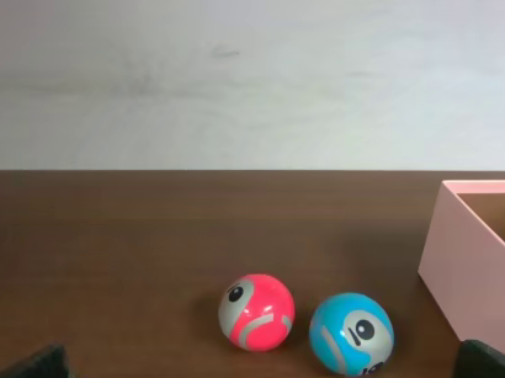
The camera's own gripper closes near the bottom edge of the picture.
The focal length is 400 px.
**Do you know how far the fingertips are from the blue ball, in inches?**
7.3in

